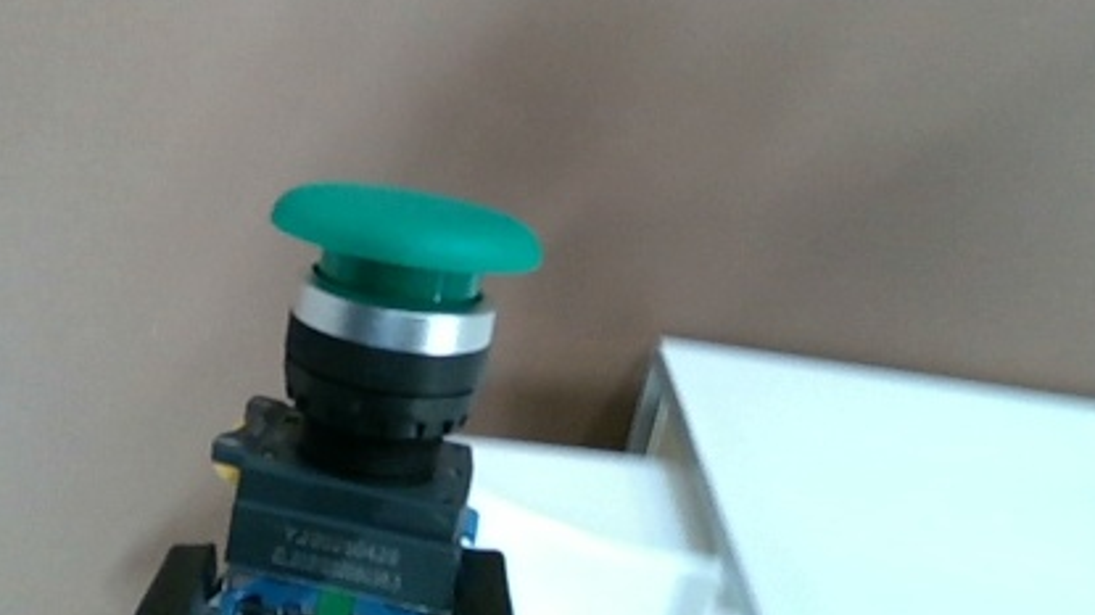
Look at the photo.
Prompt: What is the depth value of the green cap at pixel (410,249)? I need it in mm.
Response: The distance between the lens and the green cap at pixel (410,249) is 138 millimeters.

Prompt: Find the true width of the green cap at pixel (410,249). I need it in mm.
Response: A grasp on the green cap at pixel (410,249) requires a jaw opening of about 17 millimeters.

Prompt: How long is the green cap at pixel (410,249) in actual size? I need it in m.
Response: The longest side of the green cap at pixel (410,249) is approximately 0.04 meters.

